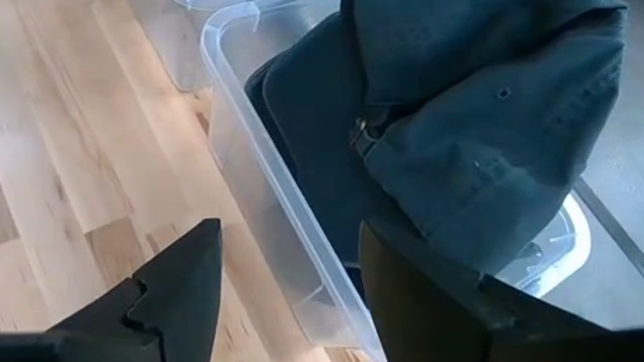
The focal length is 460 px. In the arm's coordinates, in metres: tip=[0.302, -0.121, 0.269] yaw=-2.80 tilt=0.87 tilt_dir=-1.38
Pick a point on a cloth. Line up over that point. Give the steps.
Cloth: pixel (463, 54)
Spot straight below the gripper: (206, 350)
Error right in the image ~ 0.130 m
Error up in the image ~ 0.149 m
Image right, in the arm's axes = (cos(yaw), sin(yaw)) = (cos(-2.80), sin(-2.80)) = (-0.942, -0.335)
Image up, in the arm's axes = (-sin(yaw), cos(yaw)) = (0.335, -0.942)
Move = error right * image right + error up * image up = 0.130 * (-0.942, -0.335) + 0.149 * (0.335, -0.942) = (-0.073, -0.184) m
Target = tip + move = (0.302, -0.121) + (-0.073, -0.184) = (0.229, -0.305) m
Distance to move = sqrt((-0.073)**2 + (-0.184)**2) = 0.198 m
Already lined up (within 0.02 m)? 0.198 >= 0.02, so no
